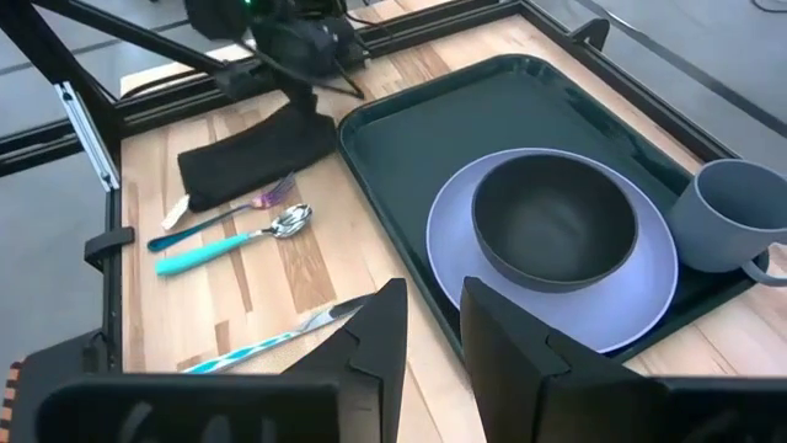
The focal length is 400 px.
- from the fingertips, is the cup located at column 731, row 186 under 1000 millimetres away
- yes
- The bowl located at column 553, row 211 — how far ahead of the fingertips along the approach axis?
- approximately 311 millimetres
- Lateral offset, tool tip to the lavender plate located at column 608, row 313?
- right by 197 millimetres
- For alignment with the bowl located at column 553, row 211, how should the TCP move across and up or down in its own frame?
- right by 160 millimetres / down by 81 millimetres
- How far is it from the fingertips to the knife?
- approximately 355 millimetres
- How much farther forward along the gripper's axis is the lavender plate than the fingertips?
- approximately 238 millimetres
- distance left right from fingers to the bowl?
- right by 160 millimetres
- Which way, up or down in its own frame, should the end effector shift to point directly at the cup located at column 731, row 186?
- down
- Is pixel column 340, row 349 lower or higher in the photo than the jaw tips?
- lower
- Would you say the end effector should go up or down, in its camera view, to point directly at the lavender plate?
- down
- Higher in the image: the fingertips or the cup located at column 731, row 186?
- the cup located at column 731, row 186
